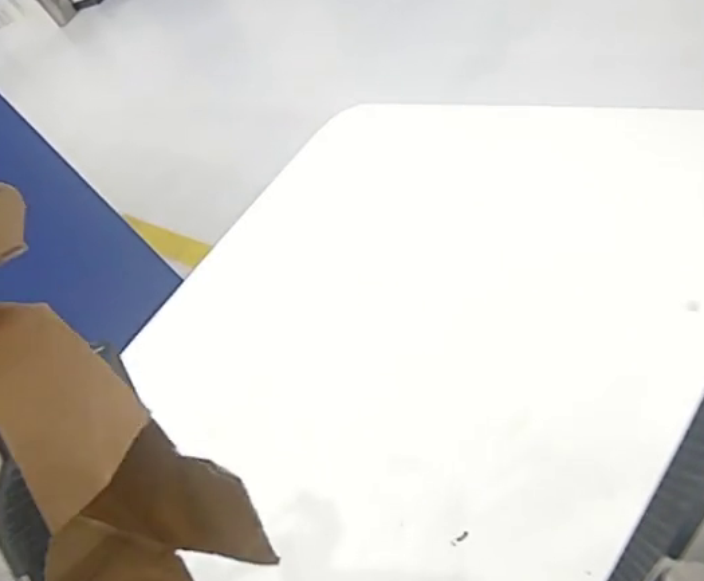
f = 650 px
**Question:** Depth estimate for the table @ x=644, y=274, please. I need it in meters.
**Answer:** About 0.462 m

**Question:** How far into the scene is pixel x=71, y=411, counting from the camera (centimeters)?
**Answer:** About 13.3 cm

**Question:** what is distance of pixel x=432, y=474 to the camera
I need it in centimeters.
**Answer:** About 42.3 cm

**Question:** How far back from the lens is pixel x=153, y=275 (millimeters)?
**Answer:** About 1694 mm

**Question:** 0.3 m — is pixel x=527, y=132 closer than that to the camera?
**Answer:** Nope

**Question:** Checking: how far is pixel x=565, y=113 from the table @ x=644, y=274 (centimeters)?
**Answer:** About 21.6 cm

